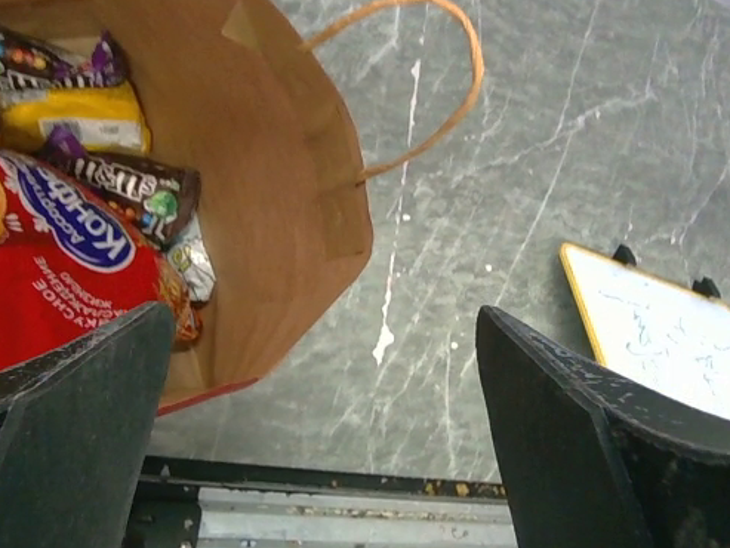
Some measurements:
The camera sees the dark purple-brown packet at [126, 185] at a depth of 44 centimetres.
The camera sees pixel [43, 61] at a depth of 43 centimetres.
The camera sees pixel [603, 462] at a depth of 8 centimetres.
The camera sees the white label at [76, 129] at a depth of 45 centimetres.
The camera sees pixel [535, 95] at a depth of 69 centimetres.
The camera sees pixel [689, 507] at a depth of 7 centimetres.
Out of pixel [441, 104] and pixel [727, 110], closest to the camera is pixel [441, 104].
